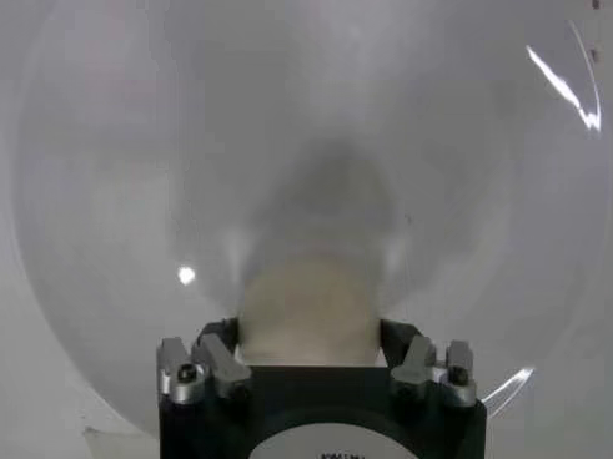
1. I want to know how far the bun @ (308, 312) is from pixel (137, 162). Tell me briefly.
About 0.122 m apart.
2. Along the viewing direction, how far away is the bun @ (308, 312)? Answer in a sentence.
I'd say 0.219 m.
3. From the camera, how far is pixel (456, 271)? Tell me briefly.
0.247 m from the camera.
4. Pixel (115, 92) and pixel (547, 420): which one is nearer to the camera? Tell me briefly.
Closer: pixel (115, 92)
